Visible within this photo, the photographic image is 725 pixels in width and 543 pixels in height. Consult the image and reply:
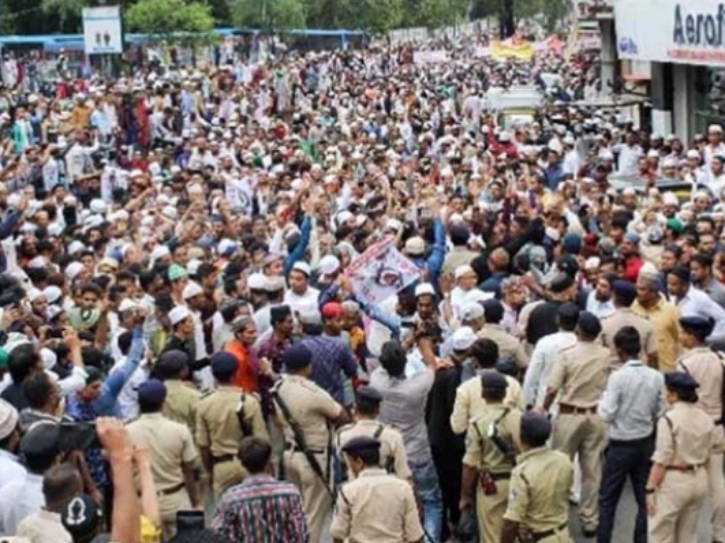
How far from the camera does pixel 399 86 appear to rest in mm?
37023

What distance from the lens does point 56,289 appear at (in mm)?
11300

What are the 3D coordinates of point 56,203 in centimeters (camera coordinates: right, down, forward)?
(-355, -79, 1682)

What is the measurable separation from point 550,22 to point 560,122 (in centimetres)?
4492

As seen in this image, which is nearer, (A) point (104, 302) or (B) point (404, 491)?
(B) point (404, 491)

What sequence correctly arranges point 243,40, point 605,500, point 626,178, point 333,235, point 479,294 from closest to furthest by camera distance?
point 605,500, point 479,294, point 333,235, point 626,178, point 243,40

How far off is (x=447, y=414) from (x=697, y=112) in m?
19.8

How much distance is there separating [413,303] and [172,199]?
325 inches

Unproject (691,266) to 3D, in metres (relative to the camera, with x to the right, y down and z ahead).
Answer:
(2.48, -0.04, 10.86)

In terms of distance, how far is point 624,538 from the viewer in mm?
9419

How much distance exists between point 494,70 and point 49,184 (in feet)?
91.2

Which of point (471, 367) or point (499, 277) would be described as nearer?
point (471, 367)

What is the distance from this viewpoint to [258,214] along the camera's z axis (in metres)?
18.3

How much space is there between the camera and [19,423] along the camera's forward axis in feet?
23.6

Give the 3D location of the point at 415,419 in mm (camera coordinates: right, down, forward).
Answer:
(321, 894, 8716)

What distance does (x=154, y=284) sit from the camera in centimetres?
1150

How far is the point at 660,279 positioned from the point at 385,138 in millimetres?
17230

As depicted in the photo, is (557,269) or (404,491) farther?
(557,269)

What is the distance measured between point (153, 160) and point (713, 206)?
435 inches

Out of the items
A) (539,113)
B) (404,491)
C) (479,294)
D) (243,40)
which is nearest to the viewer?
(404,491)

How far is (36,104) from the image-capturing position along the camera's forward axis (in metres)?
25.3

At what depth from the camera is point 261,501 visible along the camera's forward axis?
22.3ft

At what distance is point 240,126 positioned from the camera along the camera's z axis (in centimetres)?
2825
